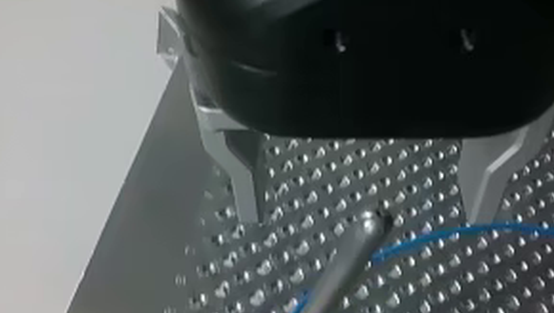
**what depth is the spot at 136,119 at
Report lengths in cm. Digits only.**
38.9

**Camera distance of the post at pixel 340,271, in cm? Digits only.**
20.2

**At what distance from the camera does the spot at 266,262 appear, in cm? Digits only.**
34.0

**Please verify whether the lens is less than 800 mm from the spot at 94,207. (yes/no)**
yes

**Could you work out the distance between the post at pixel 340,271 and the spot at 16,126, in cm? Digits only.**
24.9

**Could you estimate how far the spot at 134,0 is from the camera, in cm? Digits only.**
46.7

